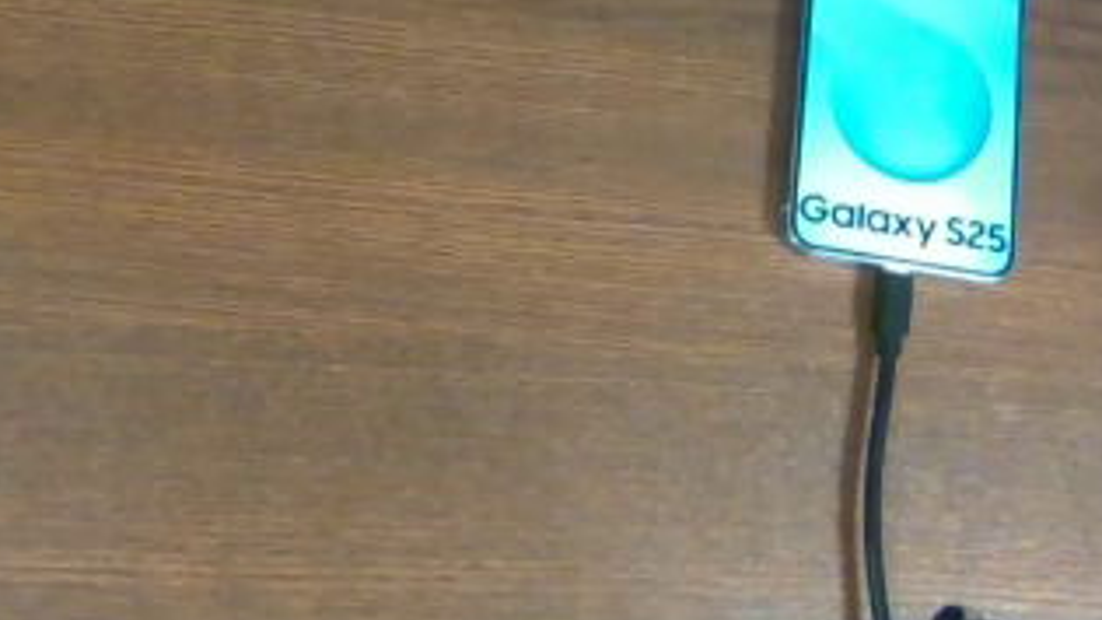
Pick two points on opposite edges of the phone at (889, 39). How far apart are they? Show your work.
Actual size ≈ 6.8 cm
Edge pixels: (805, 33), (1018, 50)
Size in pixels = √((1018 - 805)² + (50 - 33)²) = 214 px
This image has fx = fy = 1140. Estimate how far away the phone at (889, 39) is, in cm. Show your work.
Depth = focal length × actual size / size in pixels = 1140 × 6.8 / 214 = 36.2 cm
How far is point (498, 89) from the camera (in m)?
0.334
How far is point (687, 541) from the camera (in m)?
0.317
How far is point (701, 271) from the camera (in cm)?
33.1
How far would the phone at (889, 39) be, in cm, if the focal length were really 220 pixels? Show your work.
Depth = focal length × actual size / size in pixels = 220 × 6.8 / 214 = 7.0 cm
